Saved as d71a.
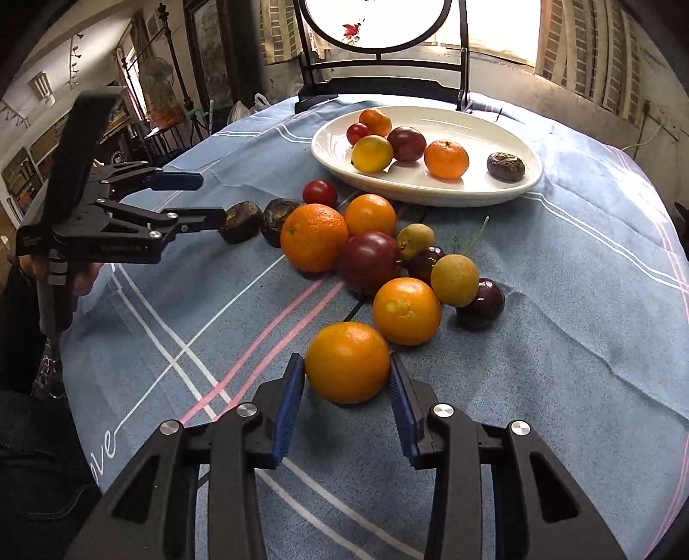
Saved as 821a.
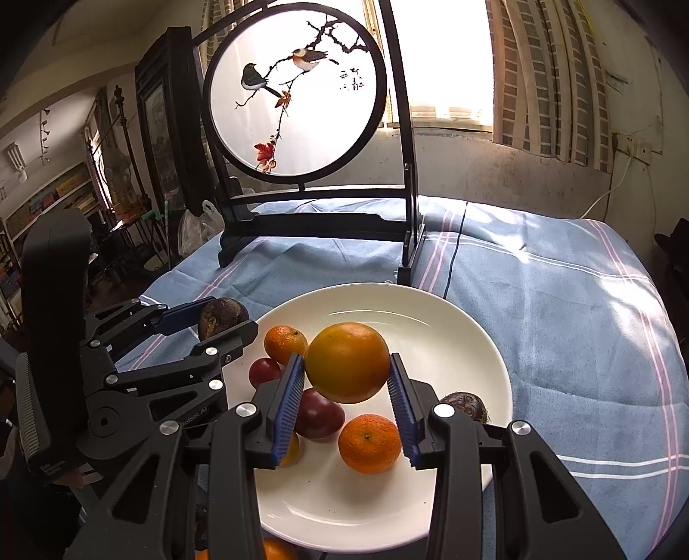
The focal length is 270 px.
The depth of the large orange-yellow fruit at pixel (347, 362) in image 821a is 108 millimeters.
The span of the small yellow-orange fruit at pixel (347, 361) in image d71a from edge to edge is 38 millimeters.
